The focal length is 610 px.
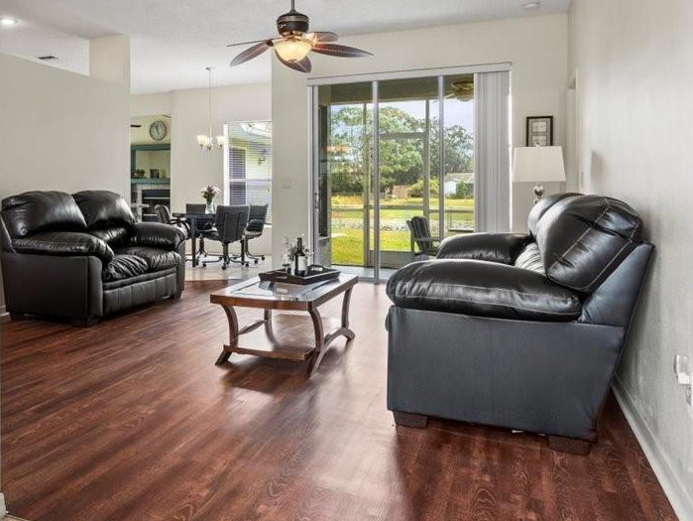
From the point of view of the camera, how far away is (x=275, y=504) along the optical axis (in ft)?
7.33

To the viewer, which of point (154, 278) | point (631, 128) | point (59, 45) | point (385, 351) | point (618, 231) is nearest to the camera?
point (618, 231)

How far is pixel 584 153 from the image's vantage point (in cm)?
537

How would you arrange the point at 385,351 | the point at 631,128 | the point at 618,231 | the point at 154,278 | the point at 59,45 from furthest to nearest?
the point at 59,45 → the point at 154,278 → the point at 385,351 → the point at 631,128 → the point at 618,231

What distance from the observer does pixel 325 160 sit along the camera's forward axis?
25.6 ft

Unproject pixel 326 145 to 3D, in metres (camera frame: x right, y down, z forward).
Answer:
(-0.29, -1.49, 7.80)

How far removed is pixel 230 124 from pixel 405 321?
8.69 meters

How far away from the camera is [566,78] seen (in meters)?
6.81

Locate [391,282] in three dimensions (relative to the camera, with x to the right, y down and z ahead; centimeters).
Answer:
(18, 9, 294)

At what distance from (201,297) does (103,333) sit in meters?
1.83

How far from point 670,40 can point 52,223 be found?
4.62 m

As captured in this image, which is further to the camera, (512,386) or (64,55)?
(64,55)

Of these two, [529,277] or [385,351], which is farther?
[385,351]

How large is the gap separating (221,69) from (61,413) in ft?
24.0

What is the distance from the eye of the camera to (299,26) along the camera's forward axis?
15.5 feet

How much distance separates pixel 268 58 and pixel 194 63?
110 centimetres

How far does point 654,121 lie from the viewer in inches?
109

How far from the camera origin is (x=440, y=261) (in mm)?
2996

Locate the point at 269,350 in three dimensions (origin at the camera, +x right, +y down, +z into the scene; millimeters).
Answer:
(-526, 577, 4014)

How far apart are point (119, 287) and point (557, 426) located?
11.8ft

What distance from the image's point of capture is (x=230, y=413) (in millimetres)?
3063

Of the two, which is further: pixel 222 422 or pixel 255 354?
pixel 255 354

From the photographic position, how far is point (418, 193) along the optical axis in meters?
7.52
